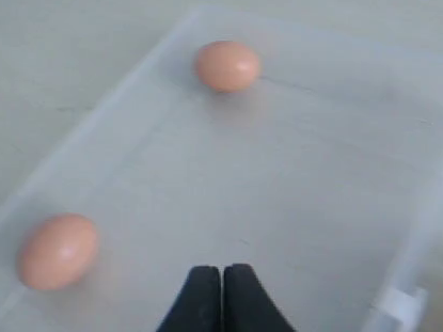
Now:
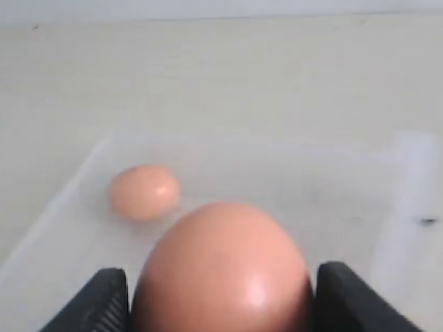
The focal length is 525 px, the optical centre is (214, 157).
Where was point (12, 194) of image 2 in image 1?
[101, 50]
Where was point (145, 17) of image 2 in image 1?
out of view
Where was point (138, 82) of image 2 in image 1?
out of view
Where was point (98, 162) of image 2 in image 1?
[185, 37]
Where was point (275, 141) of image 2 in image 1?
[358, 46]
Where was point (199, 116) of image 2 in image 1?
[287, 12]
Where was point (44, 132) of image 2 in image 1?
[135, 1]
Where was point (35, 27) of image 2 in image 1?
out of view
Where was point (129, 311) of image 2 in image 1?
on the gripper
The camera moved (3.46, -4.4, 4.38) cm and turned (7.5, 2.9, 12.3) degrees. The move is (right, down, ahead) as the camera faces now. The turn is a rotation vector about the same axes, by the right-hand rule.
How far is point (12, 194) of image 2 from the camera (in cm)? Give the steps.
Match in image 1: (101, 50)
Lens distortion: small
Corrected for the turn = (101, 50) rotated by (-7.5, -2.9, -12.3) degrees = (62, 148)
Disparity in x = 62 - 12 = 50 px
Pixels from centre = 62 - 214 = -152 px
Depth = (focal length · move right - pixels from centre · move ahead) / disparity = (525 · 3.46 - (-152) · 4.38) / 50 = (1816.5 - (-665.76)) / 50 = 2482.26 / 50 = 49.6 cm
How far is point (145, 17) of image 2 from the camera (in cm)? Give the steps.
Match in image 1: out of view, so can't triangulate
Depth by eye ≈ 62.6 cm
